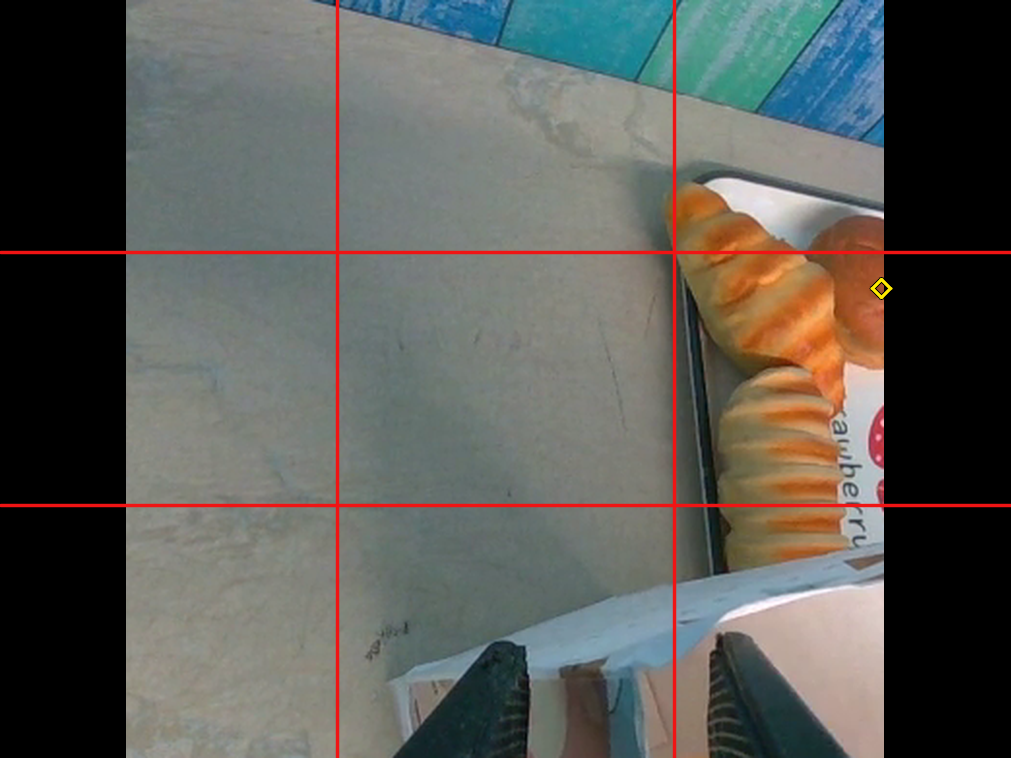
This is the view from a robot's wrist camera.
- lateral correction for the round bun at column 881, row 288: right
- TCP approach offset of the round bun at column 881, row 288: 35.3 centimeters
